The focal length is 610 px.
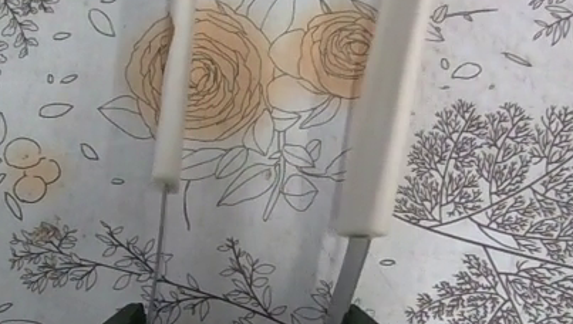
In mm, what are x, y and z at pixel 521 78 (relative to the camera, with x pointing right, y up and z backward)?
(65, 23, -177)

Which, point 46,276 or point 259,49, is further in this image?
point 259,49

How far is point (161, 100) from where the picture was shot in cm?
16.5

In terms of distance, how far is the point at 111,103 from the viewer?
0.164 metres

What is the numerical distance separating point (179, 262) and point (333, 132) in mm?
53

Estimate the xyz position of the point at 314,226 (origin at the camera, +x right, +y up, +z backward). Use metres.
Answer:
(0.007, -0.017, -0.159)

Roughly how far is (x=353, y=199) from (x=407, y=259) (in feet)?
0.069

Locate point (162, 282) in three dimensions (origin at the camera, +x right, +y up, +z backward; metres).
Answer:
(-0.031, -0.030, -0.151)

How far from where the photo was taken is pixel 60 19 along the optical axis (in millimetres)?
170

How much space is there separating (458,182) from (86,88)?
0.103m

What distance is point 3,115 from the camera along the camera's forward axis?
16.0cm

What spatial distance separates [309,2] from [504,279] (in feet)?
0.303

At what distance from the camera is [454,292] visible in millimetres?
158

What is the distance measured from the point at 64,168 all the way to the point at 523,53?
13.0 centimetres

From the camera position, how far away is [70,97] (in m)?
0.163

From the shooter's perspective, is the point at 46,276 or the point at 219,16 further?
the point at 219,16

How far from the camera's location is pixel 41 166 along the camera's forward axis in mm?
157

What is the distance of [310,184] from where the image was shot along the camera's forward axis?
0.533ft

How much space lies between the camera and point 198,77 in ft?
0.552

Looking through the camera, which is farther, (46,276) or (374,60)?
(374,60)

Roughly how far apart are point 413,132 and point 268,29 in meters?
0.049
